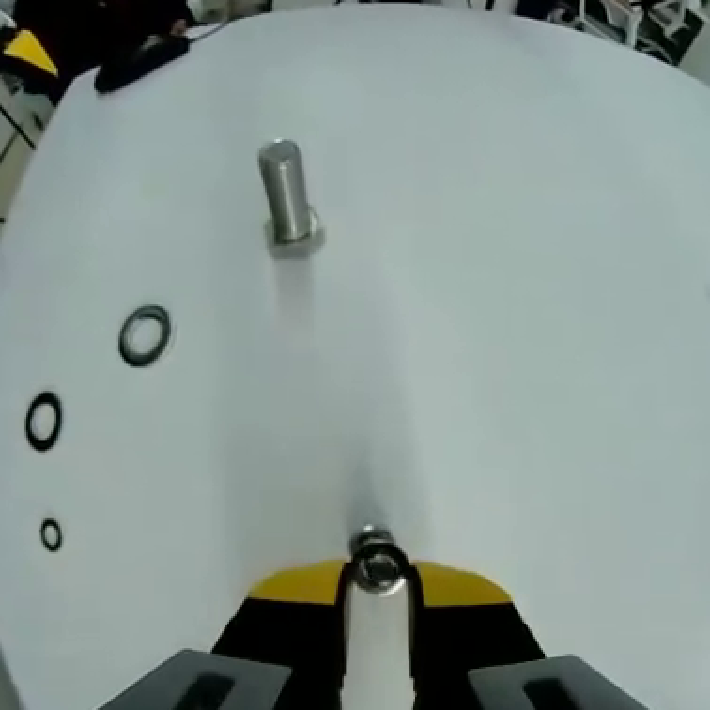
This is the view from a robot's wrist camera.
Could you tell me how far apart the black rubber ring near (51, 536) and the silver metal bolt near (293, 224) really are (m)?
roughly 0.216 m

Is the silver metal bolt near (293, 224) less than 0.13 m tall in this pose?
yes

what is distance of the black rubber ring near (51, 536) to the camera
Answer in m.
roughly 0.162 m

